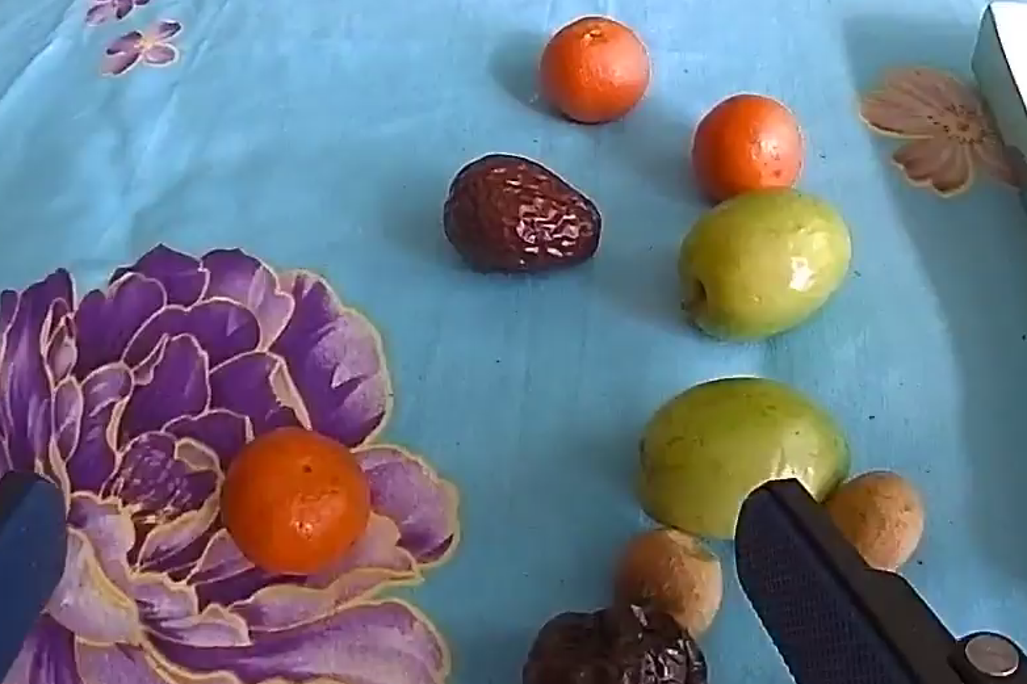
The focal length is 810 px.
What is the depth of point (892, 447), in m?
0.174
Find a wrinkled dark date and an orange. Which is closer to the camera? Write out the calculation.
Wrinkled dark date: pixel (617, 683), depth ≈ 12.7 cm
Orange: pixel (297, 506), depth ≈ 15.4 cm
Comparison: 12.7 < 15.4
Closer: wrinkled dark date
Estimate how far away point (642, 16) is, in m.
0.290
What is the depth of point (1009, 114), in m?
0.240
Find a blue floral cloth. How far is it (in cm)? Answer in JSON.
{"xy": [121, 226], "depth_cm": 23.0}
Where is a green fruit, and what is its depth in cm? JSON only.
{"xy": [763, 261], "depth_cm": 18.8}
